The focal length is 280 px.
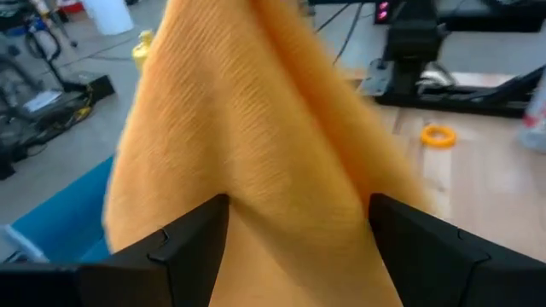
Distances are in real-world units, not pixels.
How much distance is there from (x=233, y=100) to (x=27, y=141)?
306.5 cm

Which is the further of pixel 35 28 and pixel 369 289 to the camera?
pixel 35 28

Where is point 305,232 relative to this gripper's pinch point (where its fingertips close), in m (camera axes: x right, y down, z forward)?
(0.001, 0.009, -0.009)

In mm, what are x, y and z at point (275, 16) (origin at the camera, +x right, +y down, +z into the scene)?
(0, -44, 86)

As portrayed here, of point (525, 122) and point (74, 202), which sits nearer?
point (74, 202)

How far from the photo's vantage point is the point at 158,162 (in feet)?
0.342

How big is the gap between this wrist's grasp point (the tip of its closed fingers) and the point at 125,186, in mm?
73

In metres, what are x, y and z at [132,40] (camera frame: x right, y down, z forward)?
(-2.423, -1.964, 4.651)

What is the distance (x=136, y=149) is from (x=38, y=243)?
330 millimetres

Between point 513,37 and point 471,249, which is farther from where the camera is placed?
point 513,37

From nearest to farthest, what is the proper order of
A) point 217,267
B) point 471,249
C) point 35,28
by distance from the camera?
point 471,249 → point 217,267 → point 35,28

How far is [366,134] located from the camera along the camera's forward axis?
0.320 feet

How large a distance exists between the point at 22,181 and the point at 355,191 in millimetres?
2710

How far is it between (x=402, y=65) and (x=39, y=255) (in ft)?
1.828

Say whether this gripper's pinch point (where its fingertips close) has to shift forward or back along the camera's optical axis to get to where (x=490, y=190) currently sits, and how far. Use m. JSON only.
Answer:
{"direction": "forward", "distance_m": 0.229}

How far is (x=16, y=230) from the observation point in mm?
304

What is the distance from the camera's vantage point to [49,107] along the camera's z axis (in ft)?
8.731

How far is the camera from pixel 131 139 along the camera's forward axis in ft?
0.348

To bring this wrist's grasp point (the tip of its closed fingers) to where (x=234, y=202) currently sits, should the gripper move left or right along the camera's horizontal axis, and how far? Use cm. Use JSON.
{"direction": "left", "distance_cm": 2.6}

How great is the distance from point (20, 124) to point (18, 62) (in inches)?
24.59

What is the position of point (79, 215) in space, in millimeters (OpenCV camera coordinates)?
(-257, 78, 360)

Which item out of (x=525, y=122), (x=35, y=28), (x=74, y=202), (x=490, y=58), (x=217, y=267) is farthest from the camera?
(x=35, y=28)

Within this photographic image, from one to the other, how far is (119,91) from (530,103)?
3624 mm

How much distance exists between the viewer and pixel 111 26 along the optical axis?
15.541 feet

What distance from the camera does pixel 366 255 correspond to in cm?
10.3

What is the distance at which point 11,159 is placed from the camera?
86.38 inches

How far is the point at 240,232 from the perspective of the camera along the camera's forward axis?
113 millimetres
